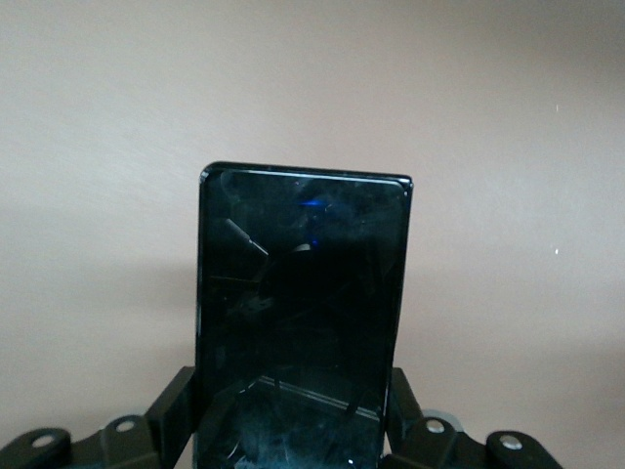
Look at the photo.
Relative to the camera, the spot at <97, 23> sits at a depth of 9.9 inches.
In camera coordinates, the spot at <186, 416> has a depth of 5.5 inches.
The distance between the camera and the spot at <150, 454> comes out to 3.7 inches.
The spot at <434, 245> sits 12.7 inches from the camera.
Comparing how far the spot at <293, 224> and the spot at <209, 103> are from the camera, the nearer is the spot at <293, 224>.
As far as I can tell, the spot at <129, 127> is 10.2 inches from the camera.
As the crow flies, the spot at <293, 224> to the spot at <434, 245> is 8.8 inches.
